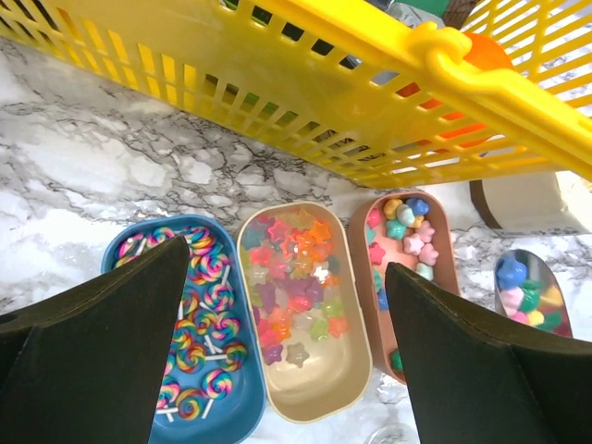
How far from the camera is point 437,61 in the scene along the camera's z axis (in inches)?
5.27

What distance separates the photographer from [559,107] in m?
0.152

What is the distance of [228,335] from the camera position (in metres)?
0.322

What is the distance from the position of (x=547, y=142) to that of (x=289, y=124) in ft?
0.558

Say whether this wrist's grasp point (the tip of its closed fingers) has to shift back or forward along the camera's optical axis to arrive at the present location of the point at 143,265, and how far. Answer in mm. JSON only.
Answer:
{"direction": "back", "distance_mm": 31}

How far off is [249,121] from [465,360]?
262mm

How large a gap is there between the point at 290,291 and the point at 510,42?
282mm

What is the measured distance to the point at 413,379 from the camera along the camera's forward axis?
11.5 cm

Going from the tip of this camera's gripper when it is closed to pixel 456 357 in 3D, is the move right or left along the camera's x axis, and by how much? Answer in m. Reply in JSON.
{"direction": "right", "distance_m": 0.043}

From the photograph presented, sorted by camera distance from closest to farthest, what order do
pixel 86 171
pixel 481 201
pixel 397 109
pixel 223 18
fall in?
pixel 223 18
pixel 397 109
pixel 86 171
pixel 481 201

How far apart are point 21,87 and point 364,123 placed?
11.14 inches

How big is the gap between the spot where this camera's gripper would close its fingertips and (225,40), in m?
0.128

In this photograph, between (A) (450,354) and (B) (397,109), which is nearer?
(A) (450,354)

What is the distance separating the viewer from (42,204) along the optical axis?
0.964 ft

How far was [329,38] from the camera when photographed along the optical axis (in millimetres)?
142

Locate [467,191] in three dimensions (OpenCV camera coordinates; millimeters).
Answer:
(209, -43, 446)

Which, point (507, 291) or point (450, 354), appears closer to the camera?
point (450, 354)

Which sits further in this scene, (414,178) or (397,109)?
(414,178)

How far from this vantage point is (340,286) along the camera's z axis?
35.7 cm

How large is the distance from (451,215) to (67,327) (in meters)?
0.429

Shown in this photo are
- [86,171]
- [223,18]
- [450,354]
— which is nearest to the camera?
[450,354]

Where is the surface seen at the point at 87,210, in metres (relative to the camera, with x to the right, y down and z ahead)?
(-0.179, -0.014, 0.305)

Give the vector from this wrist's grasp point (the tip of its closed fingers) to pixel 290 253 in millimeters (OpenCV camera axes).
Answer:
(-1, 7, 190)

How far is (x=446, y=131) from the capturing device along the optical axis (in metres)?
0.212

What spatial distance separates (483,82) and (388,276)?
8.4 centimetres

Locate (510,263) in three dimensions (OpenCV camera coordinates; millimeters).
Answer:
(270, 47, 459)

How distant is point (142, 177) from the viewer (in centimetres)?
32.2
